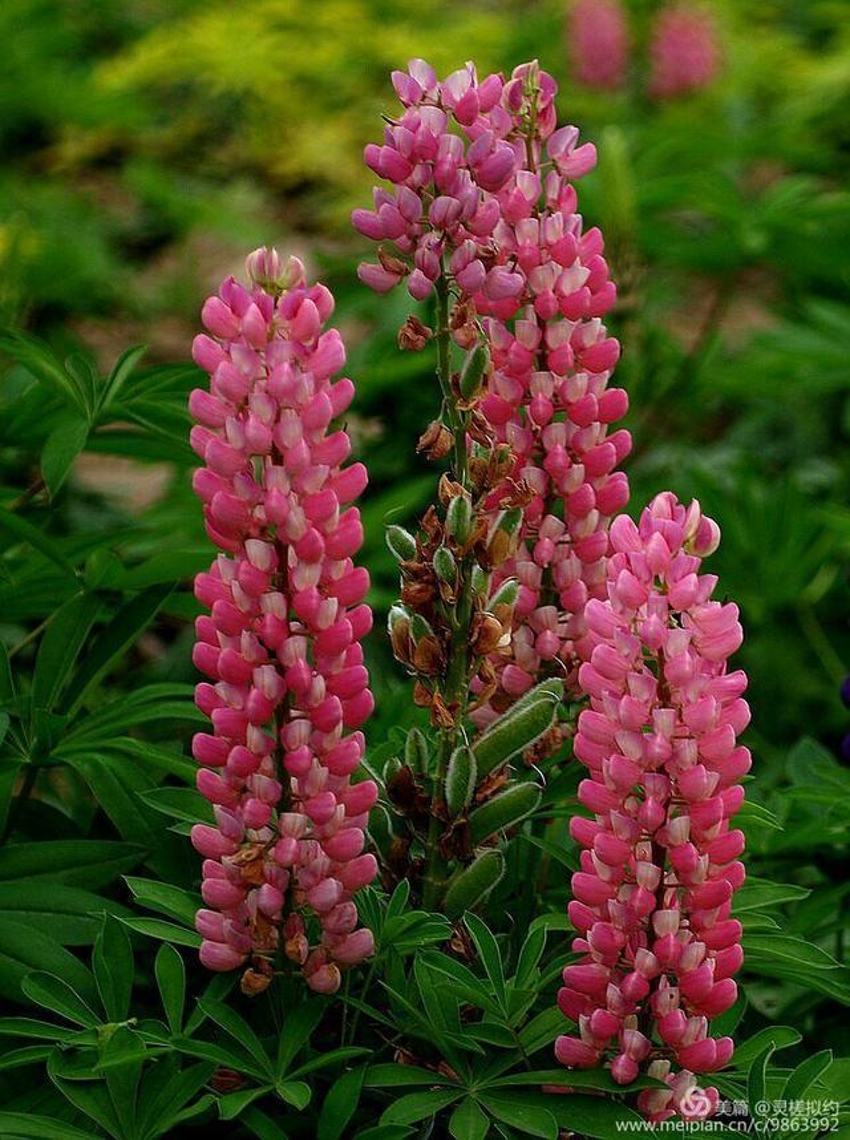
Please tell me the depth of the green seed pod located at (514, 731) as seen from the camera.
83.7 centimetres.
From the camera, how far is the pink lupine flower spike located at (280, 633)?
79.1 centimetres.
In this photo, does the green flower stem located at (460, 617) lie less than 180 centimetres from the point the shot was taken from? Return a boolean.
True
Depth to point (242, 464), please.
78.7 centimetres.
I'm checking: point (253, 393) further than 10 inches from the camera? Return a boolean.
True
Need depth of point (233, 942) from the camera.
82.2 centimetres.
